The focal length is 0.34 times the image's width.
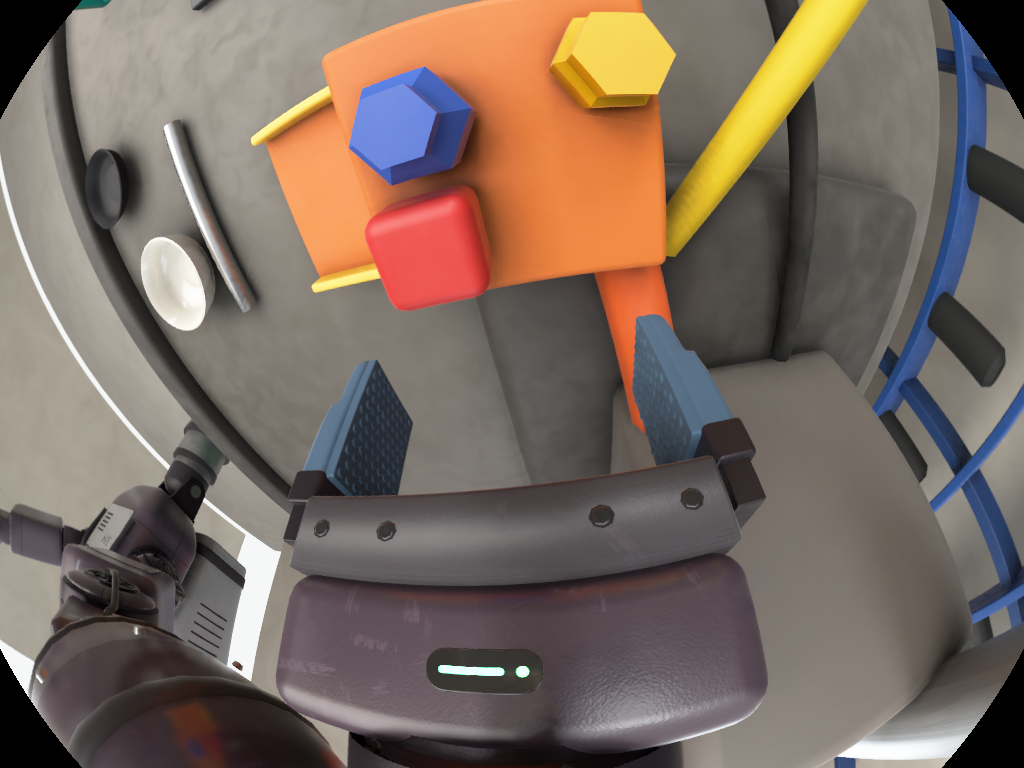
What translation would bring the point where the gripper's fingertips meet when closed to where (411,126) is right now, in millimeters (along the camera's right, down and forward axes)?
(-30, -76, -48)

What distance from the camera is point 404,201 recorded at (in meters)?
0.123

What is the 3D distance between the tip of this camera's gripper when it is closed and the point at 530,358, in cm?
15.7

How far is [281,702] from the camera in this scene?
2.59 inches

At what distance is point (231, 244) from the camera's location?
0.806ft

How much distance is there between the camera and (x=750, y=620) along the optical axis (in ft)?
0.125

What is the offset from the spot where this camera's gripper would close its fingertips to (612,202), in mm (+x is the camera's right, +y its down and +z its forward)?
(46, -79, 7)

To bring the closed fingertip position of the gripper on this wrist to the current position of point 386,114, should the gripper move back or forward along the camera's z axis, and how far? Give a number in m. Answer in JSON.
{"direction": "back", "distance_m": 0.052}

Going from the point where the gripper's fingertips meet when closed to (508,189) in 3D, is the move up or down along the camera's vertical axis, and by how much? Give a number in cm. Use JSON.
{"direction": "up", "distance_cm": 8.1}

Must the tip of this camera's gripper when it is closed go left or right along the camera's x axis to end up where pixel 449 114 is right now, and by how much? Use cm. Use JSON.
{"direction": "left", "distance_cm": 2.0}

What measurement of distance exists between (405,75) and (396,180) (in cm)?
4.1

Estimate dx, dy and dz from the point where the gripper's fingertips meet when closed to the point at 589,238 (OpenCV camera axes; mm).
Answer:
(37, -65, 19)

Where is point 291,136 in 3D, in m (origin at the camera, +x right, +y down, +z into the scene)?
(-0.152, -0.171, 0.163)

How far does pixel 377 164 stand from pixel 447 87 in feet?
0.123

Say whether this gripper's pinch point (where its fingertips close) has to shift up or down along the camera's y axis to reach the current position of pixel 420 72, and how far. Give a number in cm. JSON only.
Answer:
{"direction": "up", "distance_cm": 10.2}

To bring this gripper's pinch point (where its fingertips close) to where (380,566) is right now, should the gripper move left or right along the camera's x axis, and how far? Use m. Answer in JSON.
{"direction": "left", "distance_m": 0.025}

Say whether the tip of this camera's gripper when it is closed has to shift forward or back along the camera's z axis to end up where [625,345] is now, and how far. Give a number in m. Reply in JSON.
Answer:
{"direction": "forward", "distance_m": 0.084}

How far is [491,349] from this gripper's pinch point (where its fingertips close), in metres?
0.163

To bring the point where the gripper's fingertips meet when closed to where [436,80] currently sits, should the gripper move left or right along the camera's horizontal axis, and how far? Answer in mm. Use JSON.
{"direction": "left", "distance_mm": 25}

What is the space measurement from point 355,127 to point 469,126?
4.7 cm
